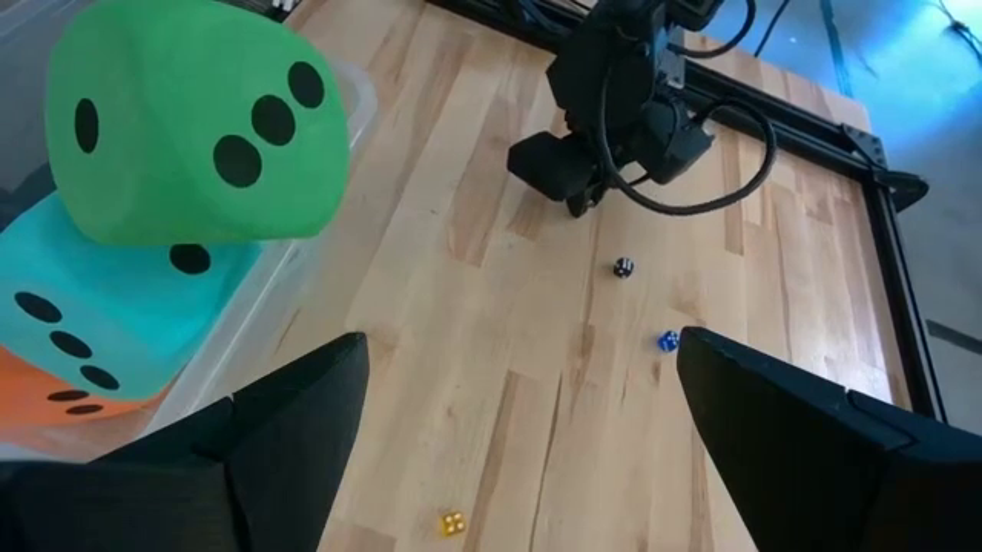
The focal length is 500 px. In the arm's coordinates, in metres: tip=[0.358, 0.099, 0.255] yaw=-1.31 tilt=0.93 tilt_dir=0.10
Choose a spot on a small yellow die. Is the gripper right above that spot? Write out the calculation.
Small yellow die: at (453, 523)
Going straight down, the gripper lands at: (419, 508)
Offset right in the picture ≈ 0.022 m
Offset up in the picture ≈ -0.009 m
Picture right, in the arm's axes = (cos(yaw), sin(yaw)) = (cos(-1.31), sin(-1.31)) = (0.258, -0.966)
Picture up, in the arm's axes = (-sin(yaw), cos(yaw)) = (0.966, 0.258)
Move = offset right × picture right + offset up × picture up = 0.022 × (0.258, -0.966) + (-0.009) × (0.966, 0.258) = (-0.003, -0.024) m
Target = tip + move = (0.358, 0.099) + (-0.003, -0.024) = (0.355, 0.075) m
Length of the move = √((-0.003)² + (-0.024)²) = 0.024 m
Lined up (within 0.02 m)? 0.024 ≥ 0.02, so no
